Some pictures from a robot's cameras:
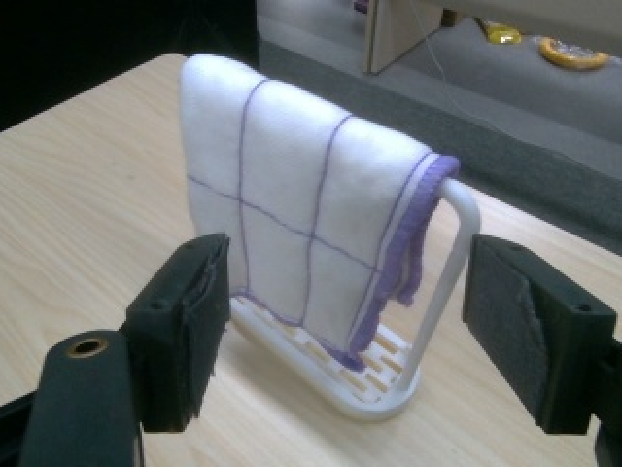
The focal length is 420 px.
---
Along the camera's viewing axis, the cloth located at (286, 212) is 200 mm out.
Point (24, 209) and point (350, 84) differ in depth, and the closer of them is point (24, 209).
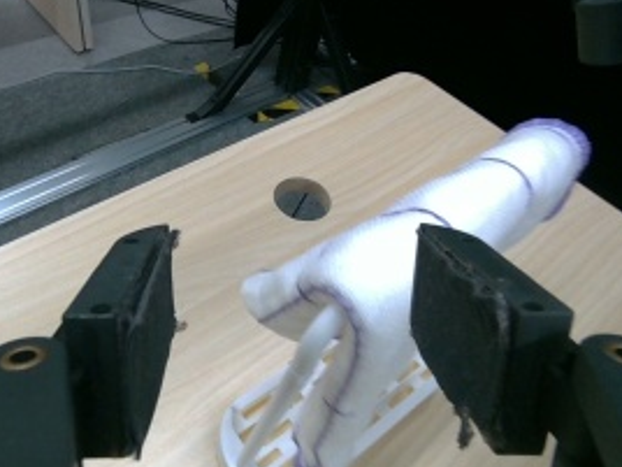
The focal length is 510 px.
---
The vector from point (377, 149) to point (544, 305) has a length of 425 mm.
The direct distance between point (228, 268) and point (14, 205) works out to 926 mm.
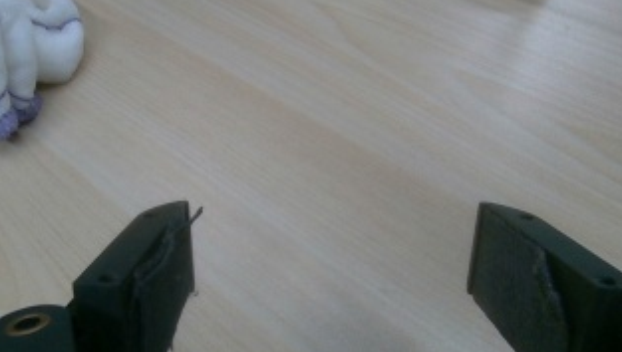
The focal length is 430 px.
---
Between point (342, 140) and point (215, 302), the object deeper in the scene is point (342, 140).
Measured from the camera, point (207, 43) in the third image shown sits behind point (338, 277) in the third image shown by 73 mm.
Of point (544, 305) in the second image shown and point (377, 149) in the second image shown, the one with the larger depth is point (377, 149) in the second image shown.
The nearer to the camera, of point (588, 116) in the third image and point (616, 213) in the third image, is point (616, 213) in the third image.
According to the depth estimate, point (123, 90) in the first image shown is 549 mm from the camera.
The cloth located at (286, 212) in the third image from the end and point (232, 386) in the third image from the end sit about 160 mm from each other.
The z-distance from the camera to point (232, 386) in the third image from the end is 298 mm.
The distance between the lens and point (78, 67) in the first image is 1151 mm.
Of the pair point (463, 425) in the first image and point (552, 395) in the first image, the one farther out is point (463, 425) in the first image.
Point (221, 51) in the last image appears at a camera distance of 215 mm.
